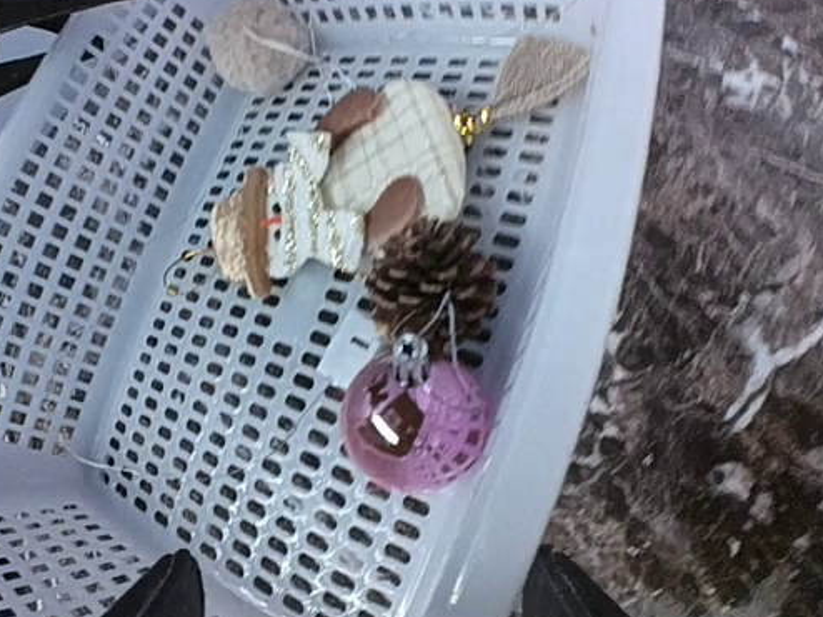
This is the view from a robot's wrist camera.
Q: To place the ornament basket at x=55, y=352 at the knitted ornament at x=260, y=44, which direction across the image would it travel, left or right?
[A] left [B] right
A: B
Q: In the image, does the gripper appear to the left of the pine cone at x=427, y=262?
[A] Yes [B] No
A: A
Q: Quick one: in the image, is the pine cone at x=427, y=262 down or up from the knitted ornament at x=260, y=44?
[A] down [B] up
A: A
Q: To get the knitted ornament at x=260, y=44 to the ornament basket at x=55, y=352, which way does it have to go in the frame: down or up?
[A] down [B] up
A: A
